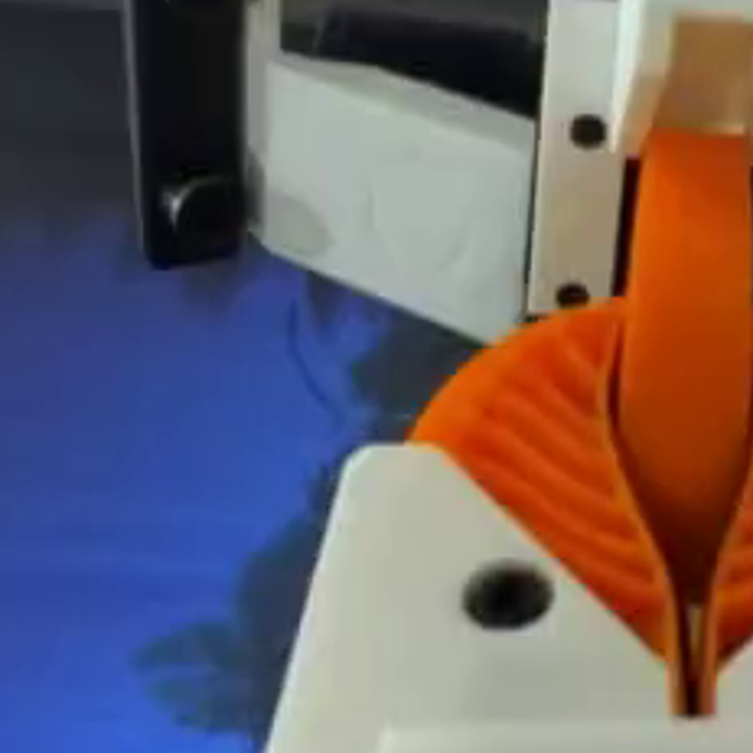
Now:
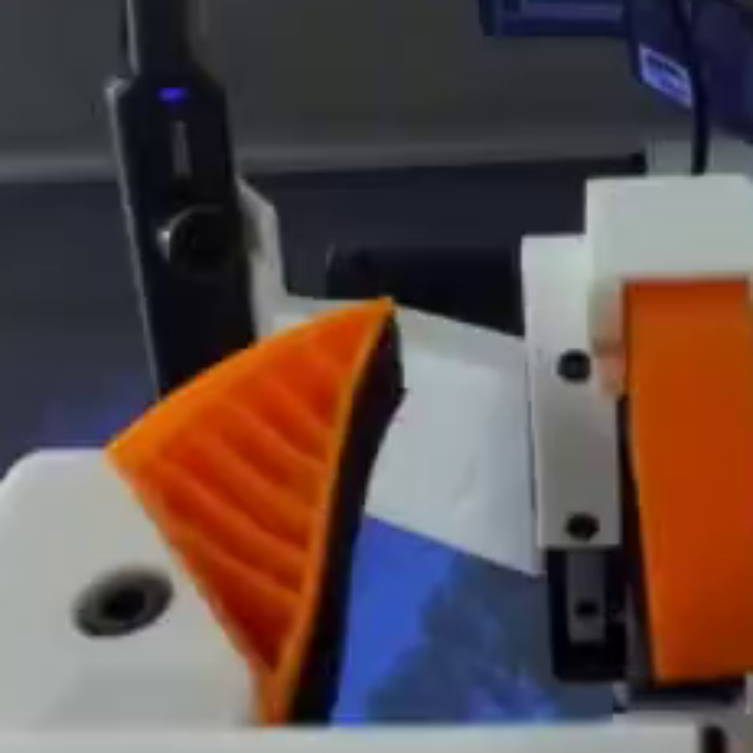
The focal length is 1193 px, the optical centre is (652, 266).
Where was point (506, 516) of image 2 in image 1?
[491, 288]
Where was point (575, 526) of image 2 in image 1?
[566, 294]
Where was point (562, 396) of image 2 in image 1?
[570, 162]
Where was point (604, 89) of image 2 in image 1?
out of view
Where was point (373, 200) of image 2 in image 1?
hidden
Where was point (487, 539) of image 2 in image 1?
[466, 309]
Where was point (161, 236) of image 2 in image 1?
out of view
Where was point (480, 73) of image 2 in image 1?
out of view
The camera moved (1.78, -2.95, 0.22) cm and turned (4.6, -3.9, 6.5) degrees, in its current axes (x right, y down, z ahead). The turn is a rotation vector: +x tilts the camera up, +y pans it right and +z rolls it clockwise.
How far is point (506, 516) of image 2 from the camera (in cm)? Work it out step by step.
Match in image 1: (491, 288)
Lens distortion: small
Without the rotation = (491, 288) rotated by (-4.6, 3.9, -6.5) degrees = (581, 397)
Parallax in y = 397 - 516 = -119 px
Pixels from centre = 397 - 266 = 131 px
Depth = (focal length * move down - pixels from centre * move ahead) / parallax = (1193 * (-2.95) - 131 * 0.22) / (-119) = (-3519.35 - 28.82) / (-119) = -3548.17 / (-119) = 29.8 cm
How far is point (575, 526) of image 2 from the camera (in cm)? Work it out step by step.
Match in image 1: (566, 294)
Lens distortion: small
Without the rotation = (566, 294) rotated by (-4.6, 3.9, -6.5) degrees = (656, 395)
Parallax in y = 395 - 526 = -131 px
Pixels from centre = 395 - 266 = 129 px
Depth = (focal length * move down - pixels from centre * move ahead) / parallax = (1193 * (-2.95) - 129 * 0.22) / (-131) = (-3519.35 - 28.38) / (-131) = -3547.73 / (-131) = 27.1 cm
